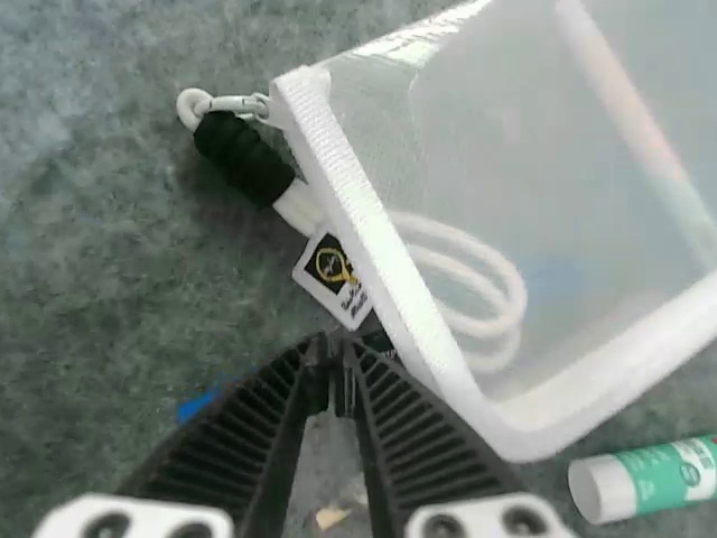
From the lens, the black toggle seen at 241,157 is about 16.3 cm away.
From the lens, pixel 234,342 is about 16.3 cm away.
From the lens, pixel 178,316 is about 16.2 cm away.
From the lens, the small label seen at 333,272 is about 17.0 cm away.
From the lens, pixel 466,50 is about 18.6 cm away.
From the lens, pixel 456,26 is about 18.7 cm away.
